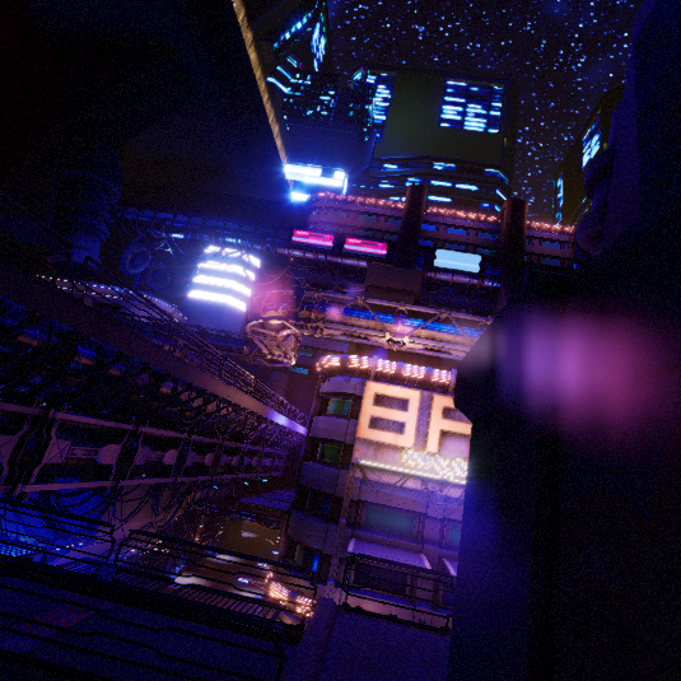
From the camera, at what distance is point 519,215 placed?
56.8m

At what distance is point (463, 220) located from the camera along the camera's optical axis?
64.9m

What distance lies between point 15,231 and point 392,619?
67.4 m

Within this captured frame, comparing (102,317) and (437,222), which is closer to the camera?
(102,317)

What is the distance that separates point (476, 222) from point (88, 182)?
186 ft

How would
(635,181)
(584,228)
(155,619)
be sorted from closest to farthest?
1. (635,181)
2. (584,228)
3. (155,619)

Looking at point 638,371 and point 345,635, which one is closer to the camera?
point 638,371

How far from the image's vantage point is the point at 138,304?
52.5 metres

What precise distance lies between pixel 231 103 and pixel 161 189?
808 inches

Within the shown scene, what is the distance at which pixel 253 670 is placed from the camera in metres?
8.25

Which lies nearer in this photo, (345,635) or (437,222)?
(345,635)

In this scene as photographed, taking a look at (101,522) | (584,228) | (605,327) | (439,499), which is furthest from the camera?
(439,499)

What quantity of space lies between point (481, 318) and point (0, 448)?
68.7ft

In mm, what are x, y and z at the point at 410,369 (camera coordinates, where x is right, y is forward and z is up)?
(4479, 25565, -1788)

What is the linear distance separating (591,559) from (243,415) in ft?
88.1

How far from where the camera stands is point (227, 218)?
202 feet

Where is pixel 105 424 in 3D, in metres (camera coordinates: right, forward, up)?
(-8.65, 15.82, -3.06)

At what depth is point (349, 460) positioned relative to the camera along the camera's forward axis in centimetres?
2544

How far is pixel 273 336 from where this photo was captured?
29220 mm

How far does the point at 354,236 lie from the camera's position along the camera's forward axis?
2292 inches

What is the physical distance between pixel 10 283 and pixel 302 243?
51.7 metres

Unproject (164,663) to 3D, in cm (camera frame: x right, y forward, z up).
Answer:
(-316, 793, -584)

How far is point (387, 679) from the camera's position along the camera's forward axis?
7.41m
